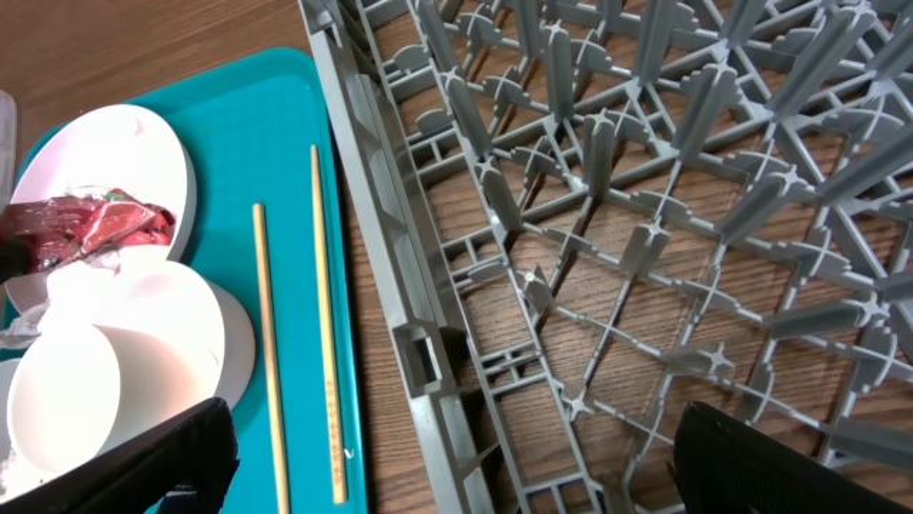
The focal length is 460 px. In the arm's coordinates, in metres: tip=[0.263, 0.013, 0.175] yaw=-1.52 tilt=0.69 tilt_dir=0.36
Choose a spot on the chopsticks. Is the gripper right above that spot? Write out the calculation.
Chopsticks: at (327, 314)
Spot straight below the gripper: (527, 385)
Error right in the picture ≈ -0.128 m
Error up in the picture ≈ 0.041 m
Picture right, in the arm's axes = (cos(yaw), sin(yaw)) = (cos(-1.52), sin(-1.52)) = (0.051, -0.999)
Picture up, in the arm's axes = (-sin(yaw), cos(yaw)) = (0.999, 0.051)
Move = error right × picture right + error up × picture up = -0.128 × (0.051, -0.999) + 0.041 × (0.999, 0.051) = (0.034, 0.130) m
Goal = tip + move = (0.263, 0.013) + (0.034, 0.130) = (0.297, 0.143) m
Distance to move = √(0.034² + 0.130²) = 0.134 m
Lined up (within 0.02 m)? 0.134 ≥ 0.02, so no
